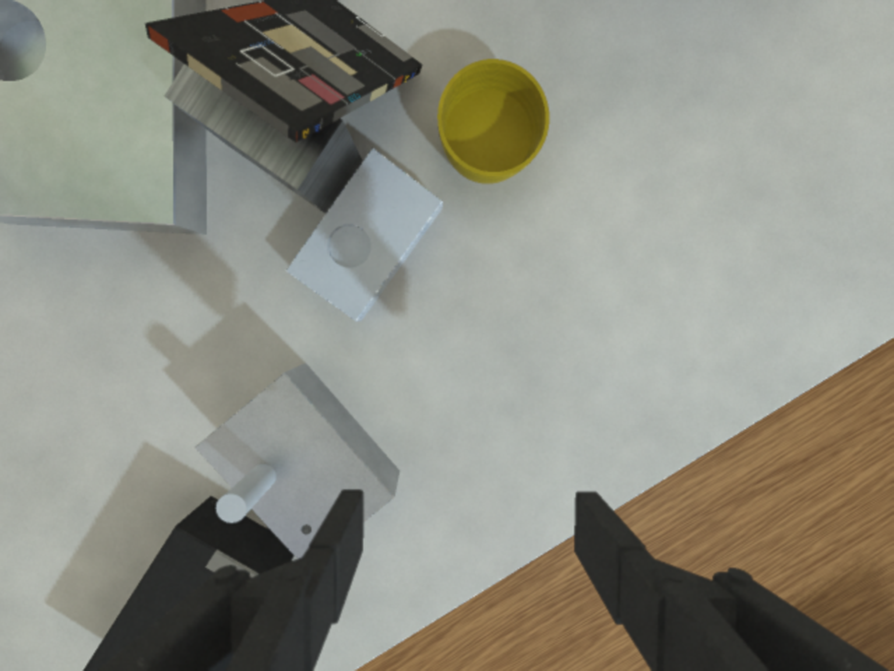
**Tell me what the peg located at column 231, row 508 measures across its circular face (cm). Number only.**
1.1

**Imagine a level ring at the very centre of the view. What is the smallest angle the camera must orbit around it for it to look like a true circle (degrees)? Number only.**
5

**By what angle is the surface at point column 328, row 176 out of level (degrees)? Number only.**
90

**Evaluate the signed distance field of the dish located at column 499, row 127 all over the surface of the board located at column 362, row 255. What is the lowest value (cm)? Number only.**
1.7

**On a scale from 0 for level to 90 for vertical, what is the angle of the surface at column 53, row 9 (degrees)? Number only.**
0

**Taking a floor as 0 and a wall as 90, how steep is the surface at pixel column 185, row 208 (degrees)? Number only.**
90

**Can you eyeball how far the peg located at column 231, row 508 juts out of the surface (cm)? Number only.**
2.8

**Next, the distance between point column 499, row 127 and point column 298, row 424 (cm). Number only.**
17.1

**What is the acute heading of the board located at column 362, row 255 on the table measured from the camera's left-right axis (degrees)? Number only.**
54

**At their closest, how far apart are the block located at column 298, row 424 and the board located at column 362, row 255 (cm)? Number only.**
3.5

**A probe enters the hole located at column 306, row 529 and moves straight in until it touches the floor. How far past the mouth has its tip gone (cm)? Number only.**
0.3

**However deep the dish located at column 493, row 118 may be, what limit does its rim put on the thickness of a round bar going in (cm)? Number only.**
4.7

